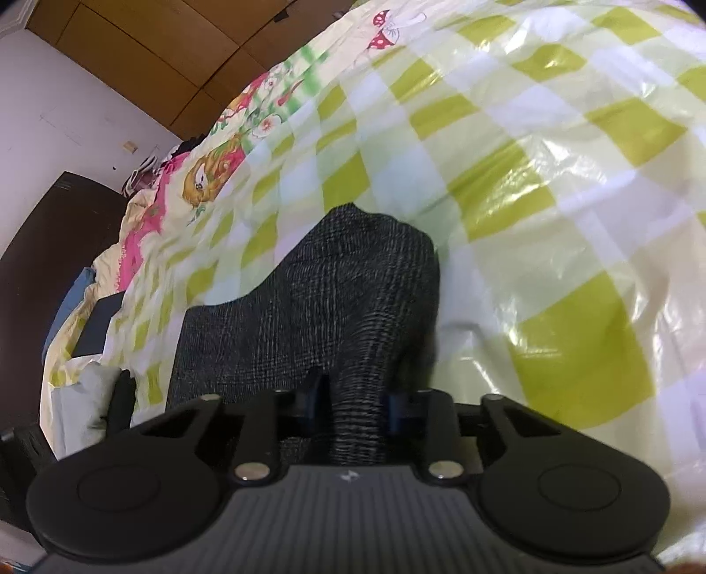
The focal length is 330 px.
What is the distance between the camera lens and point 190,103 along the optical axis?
5.853 feet

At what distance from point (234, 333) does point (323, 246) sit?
8.0 centimetres

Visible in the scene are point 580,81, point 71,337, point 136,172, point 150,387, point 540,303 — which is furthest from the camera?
point 136,172

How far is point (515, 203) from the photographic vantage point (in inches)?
6.23

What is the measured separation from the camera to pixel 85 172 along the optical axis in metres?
1.26

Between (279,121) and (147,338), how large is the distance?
42.4 cm

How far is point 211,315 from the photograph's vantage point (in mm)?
224

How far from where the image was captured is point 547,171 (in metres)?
0.15

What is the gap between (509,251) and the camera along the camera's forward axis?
15.1 cm

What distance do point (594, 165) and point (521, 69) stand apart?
135 mm

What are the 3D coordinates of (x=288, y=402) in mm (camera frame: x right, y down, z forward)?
(-18, 32, 95)

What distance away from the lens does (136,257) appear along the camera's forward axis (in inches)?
31.51

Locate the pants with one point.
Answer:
[353, 309]

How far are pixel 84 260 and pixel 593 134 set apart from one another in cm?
149.1

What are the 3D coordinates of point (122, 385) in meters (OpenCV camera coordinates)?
(-0.350, 0.135, 0.411)

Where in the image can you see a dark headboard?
(48, 247)

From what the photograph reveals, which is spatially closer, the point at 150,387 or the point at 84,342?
the point at 150,387

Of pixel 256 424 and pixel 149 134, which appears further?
pixel 149 134

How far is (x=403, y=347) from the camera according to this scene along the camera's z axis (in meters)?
0.13
